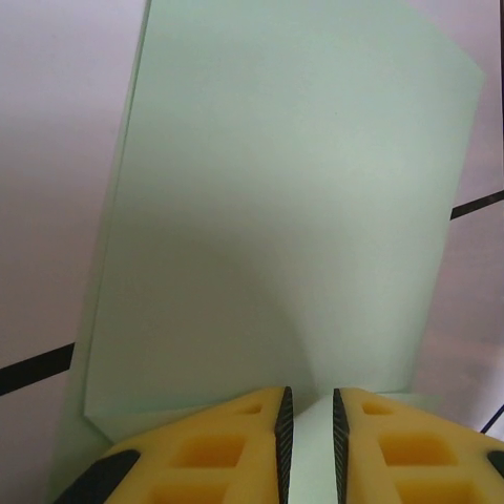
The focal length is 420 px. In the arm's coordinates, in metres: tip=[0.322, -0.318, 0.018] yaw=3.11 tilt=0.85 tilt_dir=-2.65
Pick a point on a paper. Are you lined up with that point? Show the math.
Paper: at (291, 165)
Spot straight below the gripper: (287, 394)
Gap right in the picture ≈ 0.000 m
Gap up in the picture ≈ 0.054 m
Picture right, in the arm's axes = (cos(yaw), sin(yaw)) = (cos(3.11), sin(3.11)) = (-1.000, 0.032)
Picture up, in the arm's axes = (-sin(yaw), cos(yaw)) = (-0.032, -1.000)
Move = gap right · picture right + gap up · picture up = 0.000 · (-1.000, 0.032) + 0.054 · (-0.032, -1.000) = (-0.002, -0.054) m
New position = tip + move = (0.322, -0.318) + (-0.002, -0.054) = (0.320, -0.372) m
Distance to move = √((-0.002)² + (-0.054)²) = 0.054 m
Lined up (within 0.02 m)? 0.054 ≥ 0.02, so no
